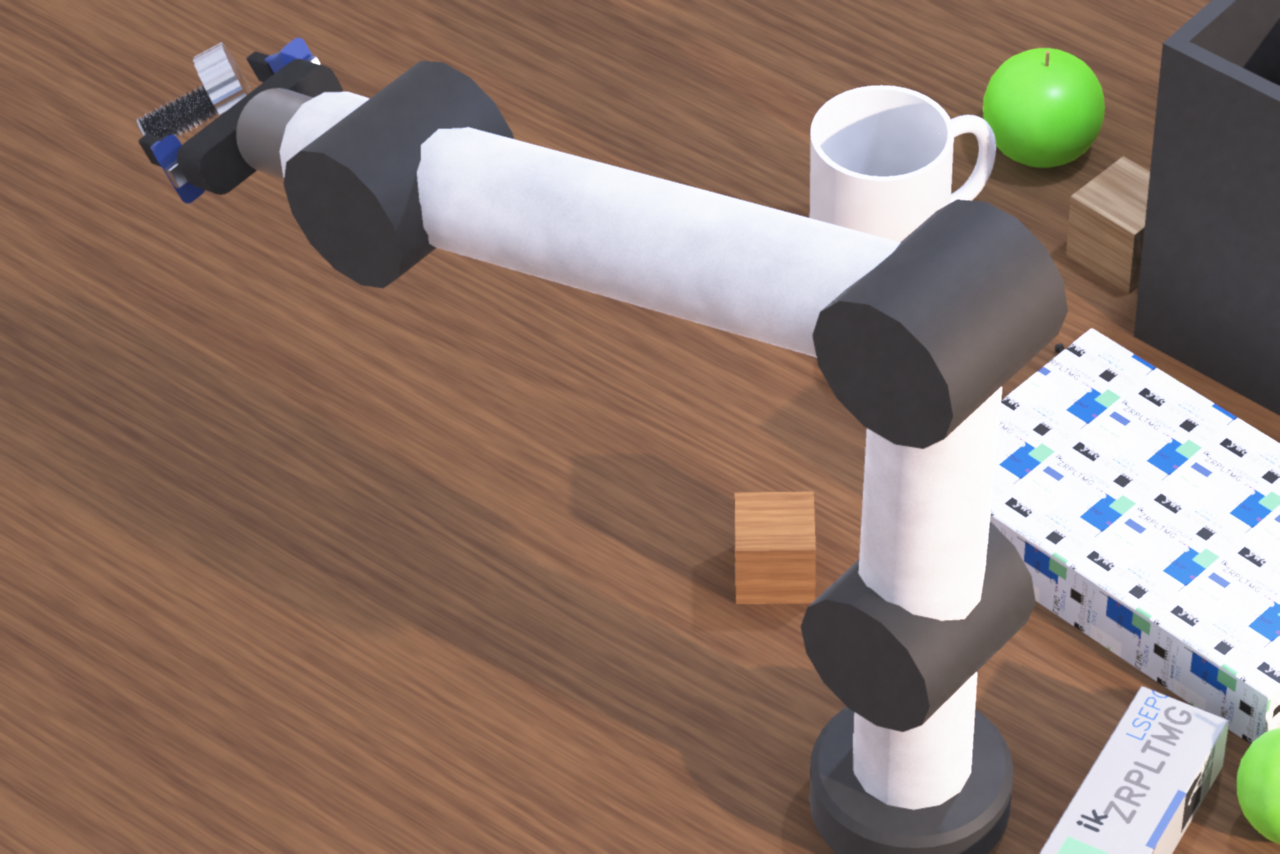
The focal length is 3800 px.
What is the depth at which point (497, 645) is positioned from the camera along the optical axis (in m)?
2.032

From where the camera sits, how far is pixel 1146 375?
2099 millimetres

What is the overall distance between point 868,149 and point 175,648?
509mm

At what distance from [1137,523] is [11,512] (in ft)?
2.034

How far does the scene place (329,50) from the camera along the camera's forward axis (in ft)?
7.795

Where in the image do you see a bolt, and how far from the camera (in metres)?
[201, 101], 2.019 metres

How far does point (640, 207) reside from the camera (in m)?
1.749

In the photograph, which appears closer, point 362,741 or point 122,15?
point 362,741

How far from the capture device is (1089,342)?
2.118m

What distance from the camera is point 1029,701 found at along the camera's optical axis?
1996mm

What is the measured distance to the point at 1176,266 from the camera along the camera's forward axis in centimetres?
212.2

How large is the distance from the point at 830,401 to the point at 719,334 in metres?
0.083

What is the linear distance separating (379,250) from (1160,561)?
466 millimetres

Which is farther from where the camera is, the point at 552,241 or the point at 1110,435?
the point at 1110,435

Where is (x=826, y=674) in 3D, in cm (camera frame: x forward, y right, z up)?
(184.8, 9.1, -12.0)

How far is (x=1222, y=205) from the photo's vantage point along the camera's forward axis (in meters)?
2.067

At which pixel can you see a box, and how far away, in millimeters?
(1148, 525), 2021 millimeters

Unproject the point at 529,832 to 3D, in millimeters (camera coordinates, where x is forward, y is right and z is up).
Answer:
(1943, -57, -208)
